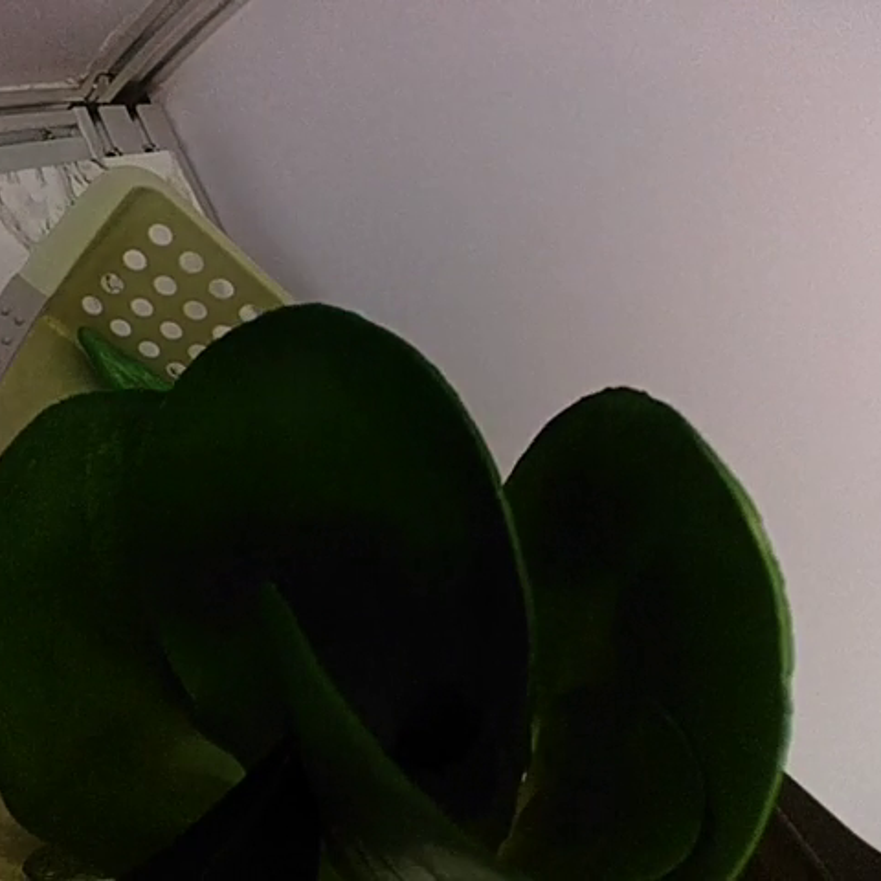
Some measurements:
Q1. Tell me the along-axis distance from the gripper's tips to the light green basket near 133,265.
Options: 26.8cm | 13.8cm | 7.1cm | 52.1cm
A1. 13.8cm

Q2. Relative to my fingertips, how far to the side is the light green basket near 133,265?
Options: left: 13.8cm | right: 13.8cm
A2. left: 13.8cm

